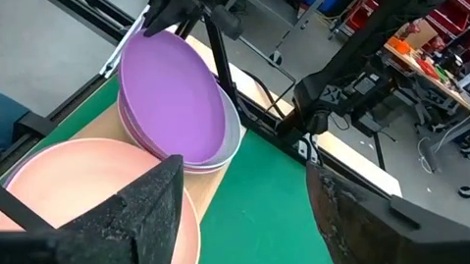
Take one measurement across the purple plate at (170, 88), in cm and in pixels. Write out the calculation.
Actual size ≈ 19.3 cm
Opposite edges: (131, 38), (213, 156)
Apparent size = √((213 - 131)² + (156 - 38)²) = 144 px
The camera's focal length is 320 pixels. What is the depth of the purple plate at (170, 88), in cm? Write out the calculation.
Depth = focal length × actual size / apparent size = 320 × 19.3 / 144 = 42.9 cm
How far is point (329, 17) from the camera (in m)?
4.01
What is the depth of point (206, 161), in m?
0.42
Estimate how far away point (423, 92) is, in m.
3.14
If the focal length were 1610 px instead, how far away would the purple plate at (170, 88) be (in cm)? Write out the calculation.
Depth = focal length × actual size / apparent size = 1610 × 19.3 / 144 = 215.8 cm
